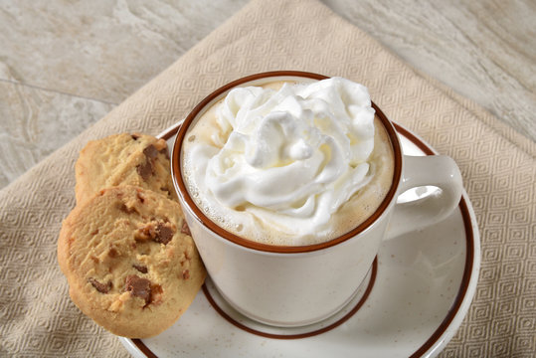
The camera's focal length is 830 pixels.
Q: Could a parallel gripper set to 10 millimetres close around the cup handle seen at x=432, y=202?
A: No
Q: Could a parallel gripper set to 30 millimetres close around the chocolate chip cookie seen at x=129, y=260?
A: No
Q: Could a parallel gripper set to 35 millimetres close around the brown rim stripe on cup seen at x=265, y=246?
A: No
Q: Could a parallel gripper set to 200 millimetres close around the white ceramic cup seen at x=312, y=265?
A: Yes
